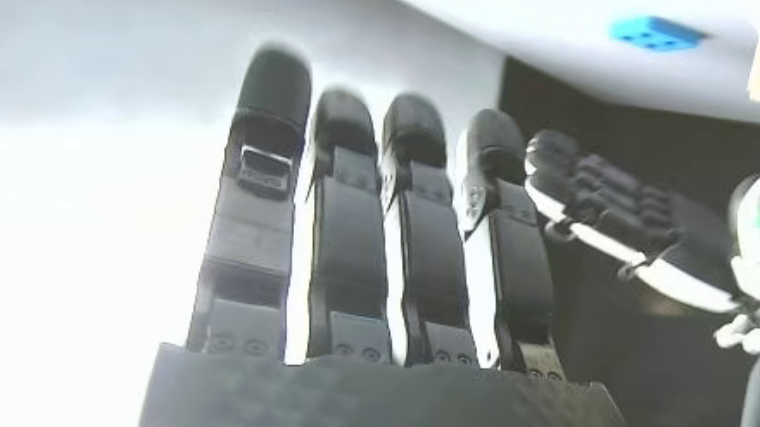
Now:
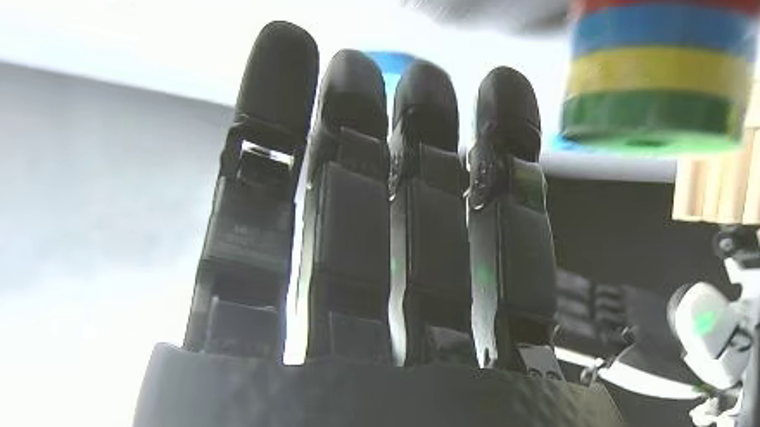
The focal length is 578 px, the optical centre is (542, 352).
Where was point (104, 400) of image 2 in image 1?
[133, 241]
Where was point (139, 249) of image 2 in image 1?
[180, 88]
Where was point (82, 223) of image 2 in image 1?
[125, 49]
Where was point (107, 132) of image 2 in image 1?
out of view
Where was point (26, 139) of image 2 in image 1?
out of view
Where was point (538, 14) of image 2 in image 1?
out of view
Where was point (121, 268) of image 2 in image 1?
[161, 105]
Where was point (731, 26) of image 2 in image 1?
out of view
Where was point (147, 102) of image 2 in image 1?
out of view
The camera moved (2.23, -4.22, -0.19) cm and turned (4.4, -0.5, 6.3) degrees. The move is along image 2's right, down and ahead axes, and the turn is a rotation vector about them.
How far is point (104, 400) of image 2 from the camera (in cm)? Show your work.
In image 1: (133, 241)
Lens distortion: too large to triangulate
Depth ≈ 34.7 cm
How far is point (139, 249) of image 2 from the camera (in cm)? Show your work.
In image 1: (180, 88)
Lens distortion: too large to triangulate
Depth ≈ 34.8 cm
